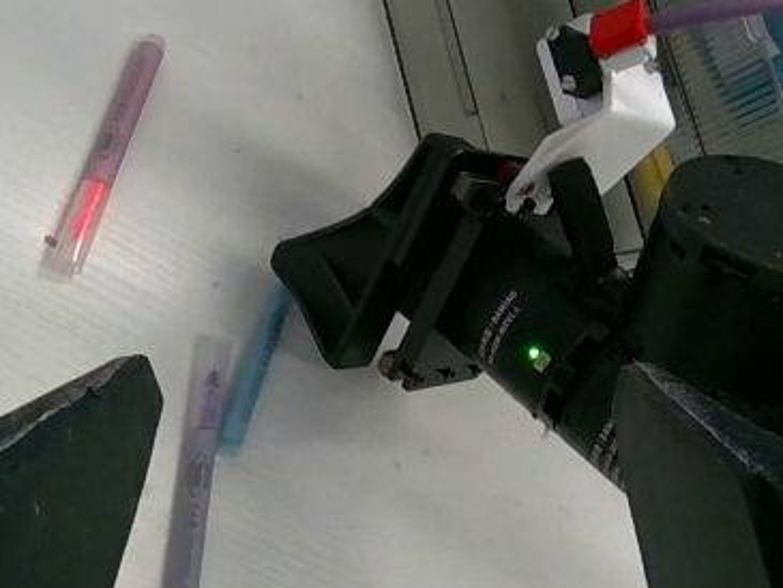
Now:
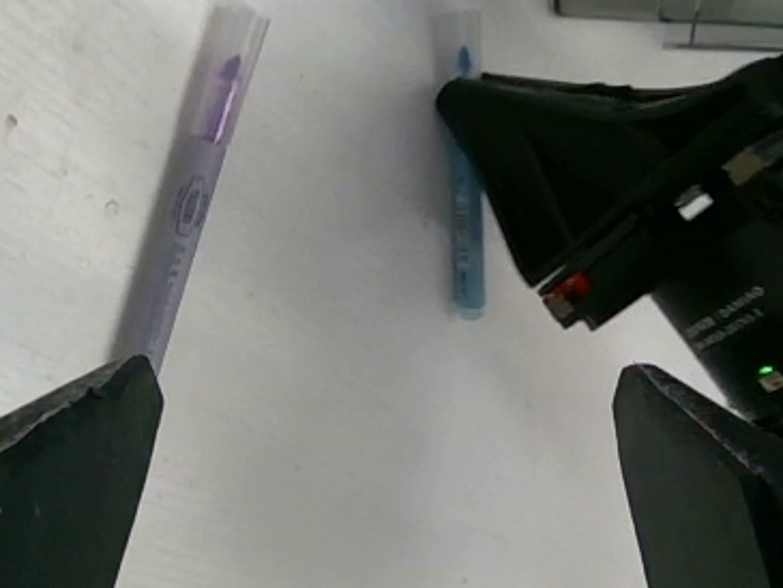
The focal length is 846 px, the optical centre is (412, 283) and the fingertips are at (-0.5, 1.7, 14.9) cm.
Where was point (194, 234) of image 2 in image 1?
[204, 495]
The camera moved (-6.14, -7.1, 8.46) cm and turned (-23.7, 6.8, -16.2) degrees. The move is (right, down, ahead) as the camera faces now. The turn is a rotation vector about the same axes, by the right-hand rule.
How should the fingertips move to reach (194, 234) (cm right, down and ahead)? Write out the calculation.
In image 1: (204, 495)
Lens distortion: small
Corrected for the turn = (204, 495) rotated by (23.7, -6.8, 16.2) degrees = (91, 61)
Disparity in y = 61 − 234 = -173 px
Pixels from centre = 61 − 283 = -222 px
Depth = (focal length × move down − pixels from centre × move ahead) ÷ disparity = (846 × (-7.1) − (-222) × 8.46) ÷ (-173) = (-6006.6 − (-1878.12)) ÷ (-173) = -4128.48 ÷ (-173) = 23.9 cm
Right of the camera = (x − centre x) × depth ÷ focal length = (194 − 412) × 23.9 ÷ 846 = -6.2 cm
Down from the camera = (y − centre y) × depth ÷ focal length = (234 − 283) × 23.9 ÷ 846 = -1.4 cm
From the fingertips = (right, down, depth) − fingertips = (-6.2, -1.4, 23.9) − (-0.5, 1.7, 14.9) = (-5.7, -3.1, 9.0) cm
Would closing now pinch that exact spot? no
